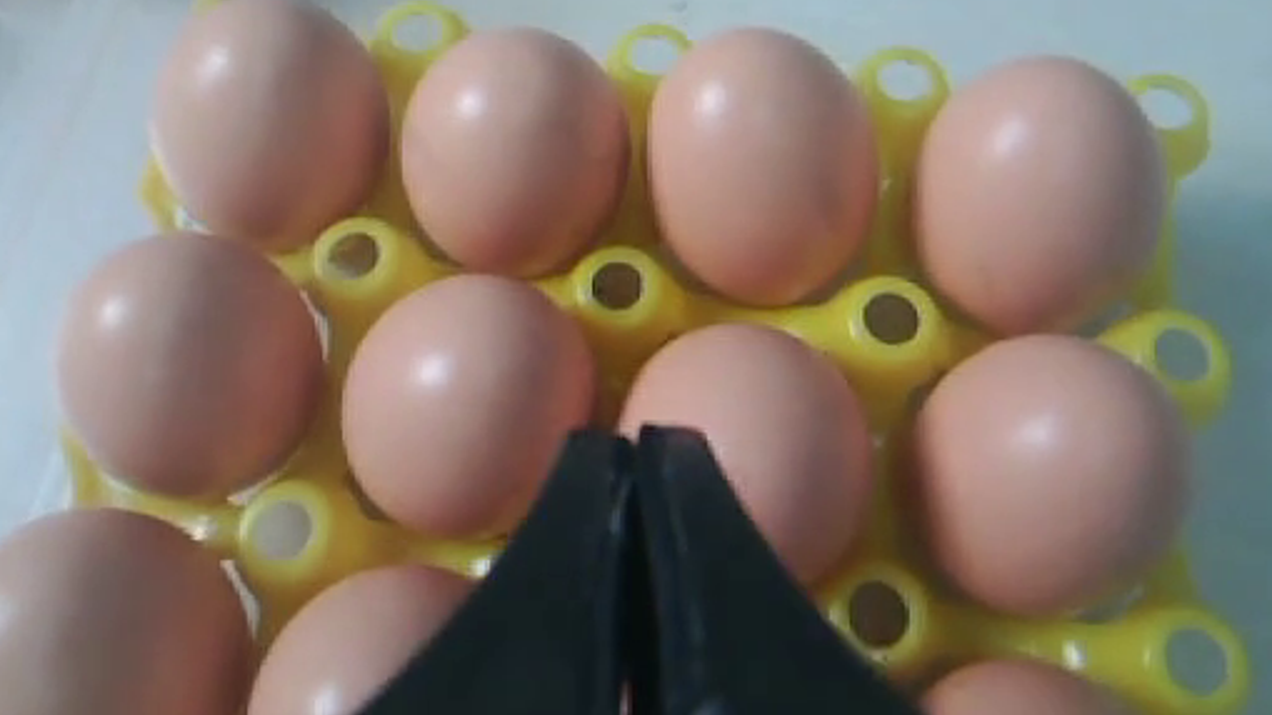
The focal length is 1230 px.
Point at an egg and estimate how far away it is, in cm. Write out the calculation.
Pixel: (760, 138)
Edge pixels: (763, 28), (763, 306)
Size in the image = 306 - 28 = 278 px
Real size ~ 4.8 cm
Depth = focal length * real size / size in the image = 1230 * 4.8 / 278 = 21.2 cm
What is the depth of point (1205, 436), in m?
0.250
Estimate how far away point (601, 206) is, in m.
0.211
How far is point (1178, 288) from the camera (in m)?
0.262
